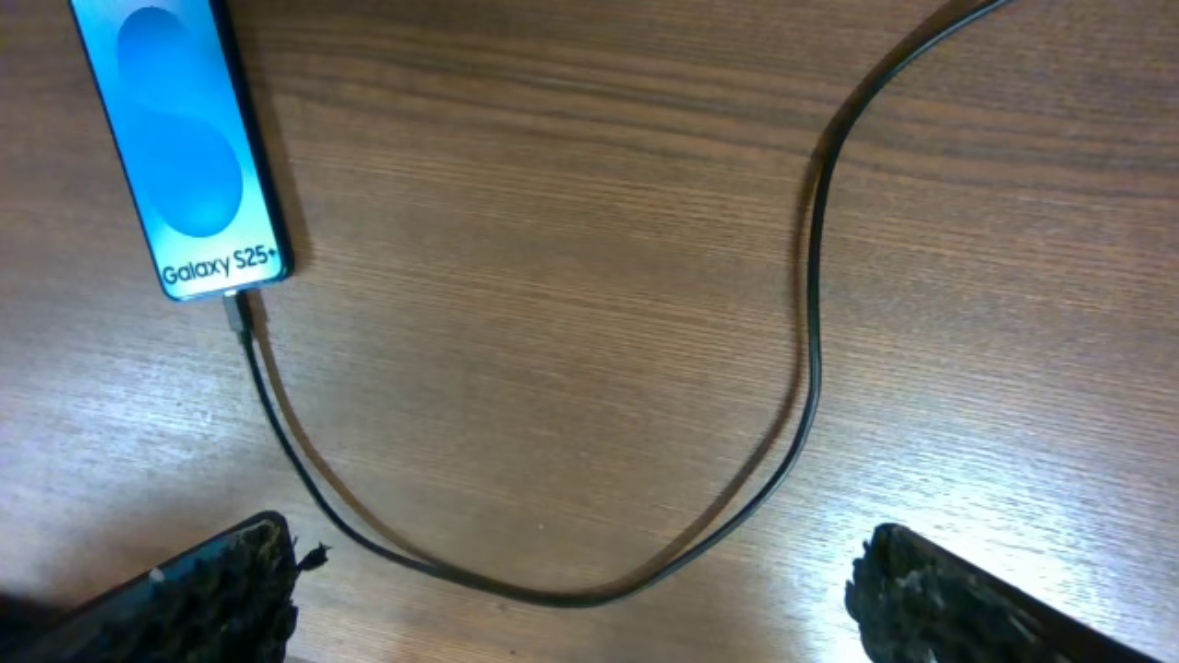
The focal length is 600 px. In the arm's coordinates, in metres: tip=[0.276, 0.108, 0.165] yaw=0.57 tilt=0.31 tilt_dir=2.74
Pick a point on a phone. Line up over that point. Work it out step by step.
Phone: pixel (161, 46)
Where the gripper would land: (655, 340)
Offset right in the picture ≈ -0.230 m
Offset up in the picture ≈ 0.129 m
Picture right, in the arm's axes = (cos(yaw), sin(yaw)) = (cos(0.57), sin(0.57)) = (0.842, 0.540)
Picture up, in the arm's axes = (-sin(yaw), cos(yaw)) = (-0.540, 0.842)
Move = offset right * picture right + offset up * picture up = -0.230 * (0.842, 0.540) + 0.129 * (-0.540, 0.842) = (-0.263, -0.016) m
Target = tip + move = (0.276, 0.108) + (-0.263, -0.016) = (0.013, 0.092) m
Distance to move = sqrt((-0.263)^2 + (-0.016)^2) = 0.263 m
Lined up already (within 0.02 m)? 0.263 >= 0.02, so no
